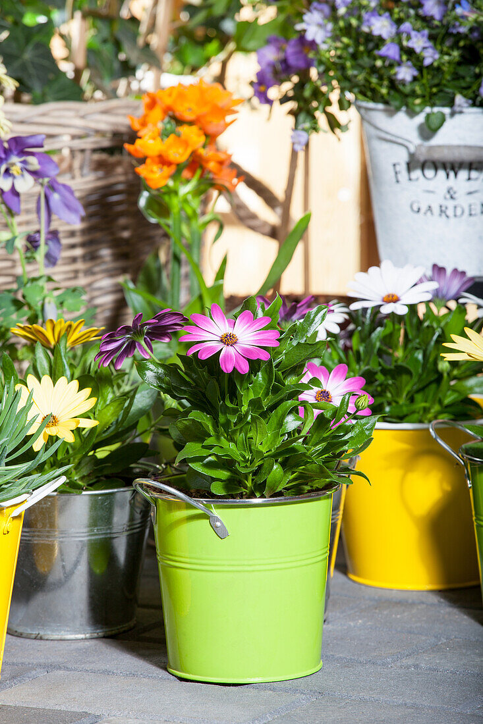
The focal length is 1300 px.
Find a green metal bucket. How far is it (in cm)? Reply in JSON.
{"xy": [242, 584], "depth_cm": 86.1}
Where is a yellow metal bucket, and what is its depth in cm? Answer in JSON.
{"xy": [410, 513], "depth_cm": 109.6}
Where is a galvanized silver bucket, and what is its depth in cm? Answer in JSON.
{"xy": [79, 565], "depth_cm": 97.0}
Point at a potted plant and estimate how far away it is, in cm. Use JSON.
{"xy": [251, 493], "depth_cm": 88.0}
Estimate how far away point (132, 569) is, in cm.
99.8
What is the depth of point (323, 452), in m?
0.878
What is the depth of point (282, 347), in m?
0.870
